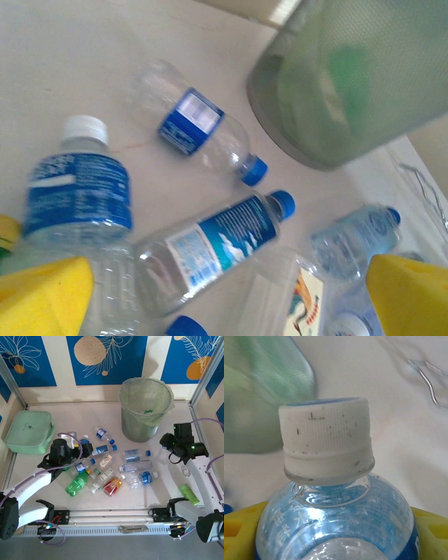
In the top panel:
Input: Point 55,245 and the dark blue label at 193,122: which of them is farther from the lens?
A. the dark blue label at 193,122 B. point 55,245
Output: A.
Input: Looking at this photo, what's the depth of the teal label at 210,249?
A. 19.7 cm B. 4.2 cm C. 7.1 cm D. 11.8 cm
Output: A.
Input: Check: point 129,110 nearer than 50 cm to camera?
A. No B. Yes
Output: B.
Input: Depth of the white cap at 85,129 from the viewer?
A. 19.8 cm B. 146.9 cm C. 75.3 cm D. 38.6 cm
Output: A.
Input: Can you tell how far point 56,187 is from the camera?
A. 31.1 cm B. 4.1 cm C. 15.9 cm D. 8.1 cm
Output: C.
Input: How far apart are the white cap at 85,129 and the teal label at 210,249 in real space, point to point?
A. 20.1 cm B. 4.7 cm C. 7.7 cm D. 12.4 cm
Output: D.
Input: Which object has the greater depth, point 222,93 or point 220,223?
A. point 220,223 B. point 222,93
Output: B.
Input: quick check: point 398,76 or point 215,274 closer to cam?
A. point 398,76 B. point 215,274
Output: B.
